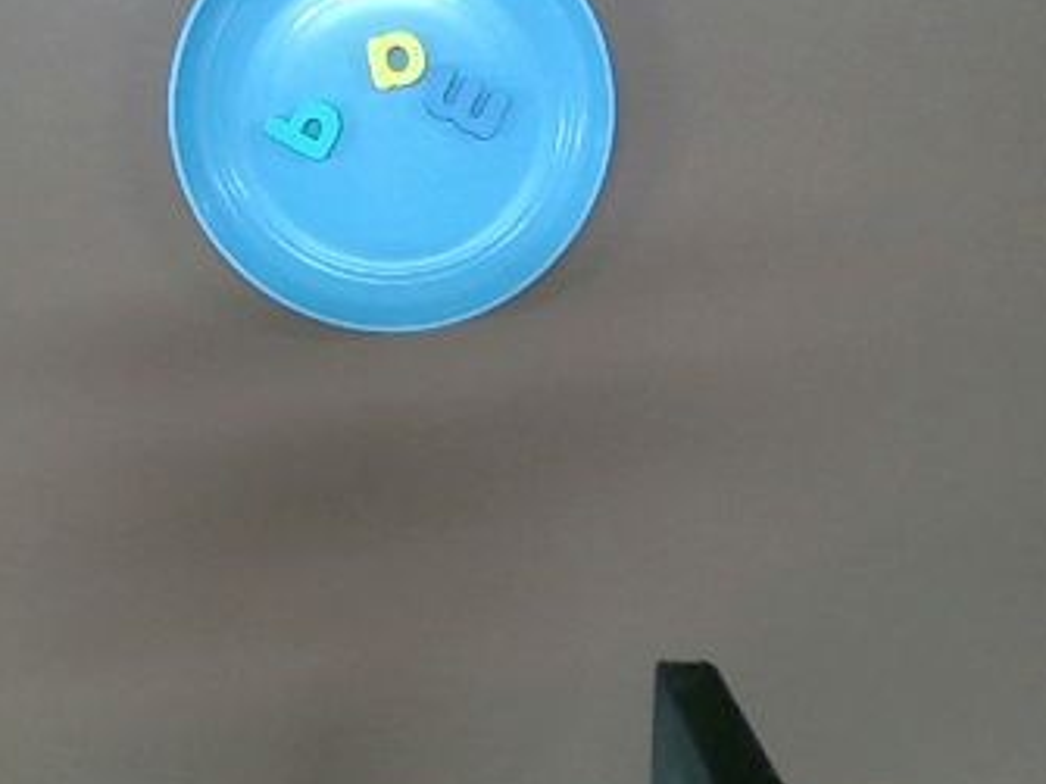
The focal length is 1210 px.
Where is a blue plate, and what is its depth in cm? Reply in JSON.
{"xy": [391, 254], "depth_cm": 56.4}
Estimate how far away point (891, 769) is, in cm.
62.0
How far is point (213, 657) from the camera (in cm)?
60.8
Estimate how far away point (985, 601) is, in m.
0.60
